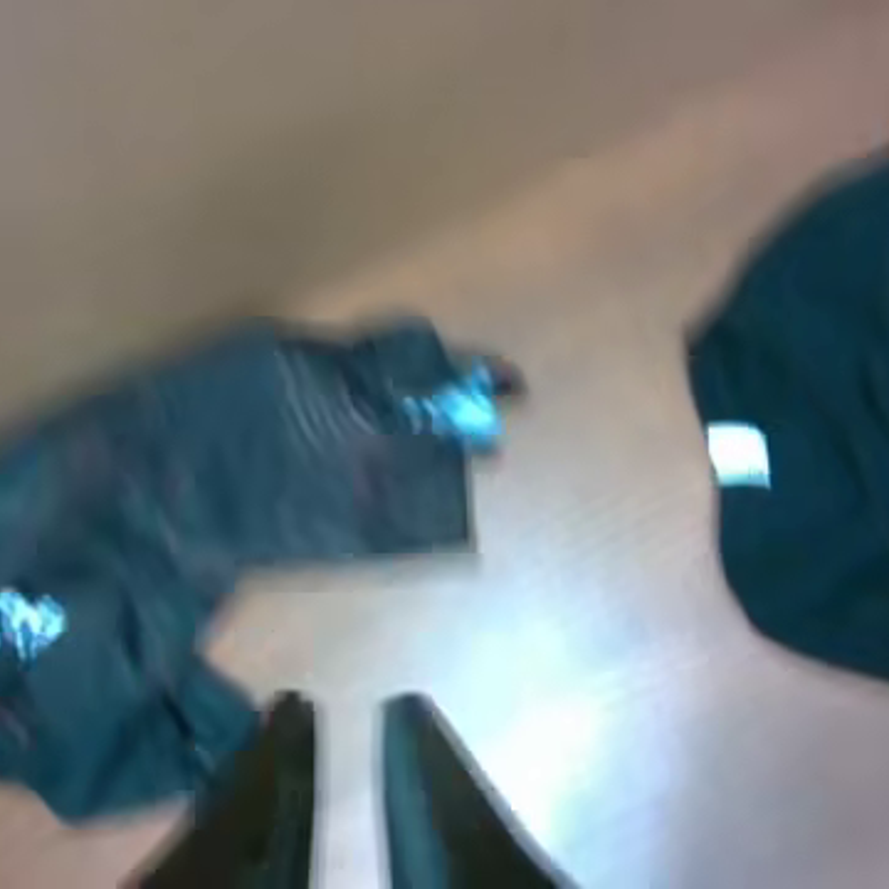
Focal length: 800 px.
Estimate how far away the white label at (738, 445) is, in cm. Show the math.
True span ~ 4.3 cm
Endpoints: (738, 423), (738, 485)
Apparent span = 485 - 423 = 62 px
Distance = focal length * true span / apparent span = 800 * 4.3 / 62 = 55.5 cm
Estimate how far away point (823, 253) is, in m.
0.58
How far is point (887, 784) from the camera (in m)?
0.44
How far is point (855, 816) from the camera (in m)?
0.44
